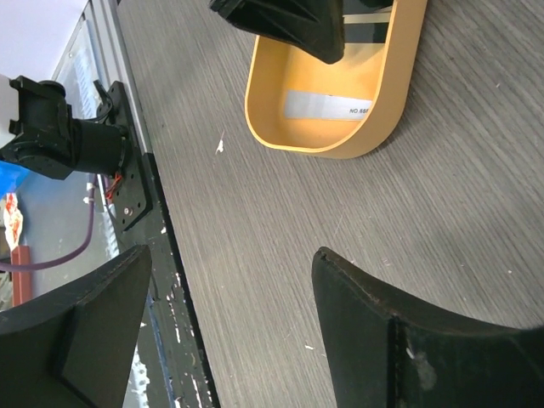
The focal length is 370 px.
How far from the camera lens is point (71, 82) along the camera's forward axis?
0.602 m

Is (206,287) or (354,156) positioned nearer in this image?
(354,156)

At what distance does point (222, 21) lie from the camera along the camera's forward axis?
0.355m

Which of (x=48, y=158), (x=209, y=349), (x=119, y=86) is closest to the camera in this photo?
(x=209, y=349)

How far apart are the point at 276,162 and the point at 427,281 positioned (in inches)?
5.53

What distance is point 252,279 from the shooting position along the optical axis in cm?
30.7

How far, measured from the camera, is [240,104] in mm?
331

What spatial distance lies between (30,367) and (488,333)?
0.234ft

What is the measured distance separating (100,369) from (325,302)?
7.5cm

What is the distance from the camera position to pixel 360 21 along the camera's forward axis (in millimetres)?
250

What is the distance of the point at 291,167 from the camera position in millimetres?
288

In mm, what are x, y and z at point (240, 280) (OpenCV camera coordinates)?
(-27, 66, 314)

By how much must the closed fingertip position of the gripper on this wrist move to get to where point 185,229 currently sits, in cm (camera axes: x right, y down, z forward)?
(-7.1, 0.6, 22.2)

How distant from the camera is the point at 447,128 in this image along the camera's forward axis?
0.219m

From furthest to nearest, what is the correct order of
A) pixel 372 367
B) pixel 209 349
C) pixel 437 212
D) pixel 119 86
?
pixel 119 86 > pixel 209 349 > pixel 437 212 > pixel 372 367

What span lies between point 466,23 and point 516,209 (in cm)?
10.7

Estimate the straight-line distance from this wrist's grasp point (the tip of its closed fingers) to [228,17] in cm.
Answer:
12.9

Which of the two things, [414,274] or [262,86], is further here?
[262,86]

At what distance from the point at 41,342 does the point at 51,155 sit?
35.9cm

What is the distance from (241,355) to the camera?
307 millimetres

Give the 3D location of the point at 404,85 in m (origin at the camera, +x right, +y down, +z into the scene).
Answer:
(0.076, -0.068, 0.221)

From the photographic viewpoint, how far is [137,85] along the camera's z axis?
457 millimetres

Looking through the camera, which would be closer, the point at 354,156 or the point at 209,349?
the point at 354,156

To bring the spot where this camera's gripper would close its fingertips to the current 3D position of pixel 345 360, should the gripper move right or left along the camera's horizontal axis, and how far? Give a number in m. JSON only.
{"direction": "right", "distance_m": 0.039}

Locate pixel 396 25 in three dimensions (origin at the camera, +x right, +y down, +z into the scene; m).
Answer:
(0.065, -0.094, 0.201)

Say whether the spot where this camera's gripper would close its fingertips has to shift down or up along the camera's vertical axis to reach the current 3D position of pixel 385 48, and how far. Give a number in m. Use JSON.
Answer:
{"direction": "up", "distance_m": 0.101}
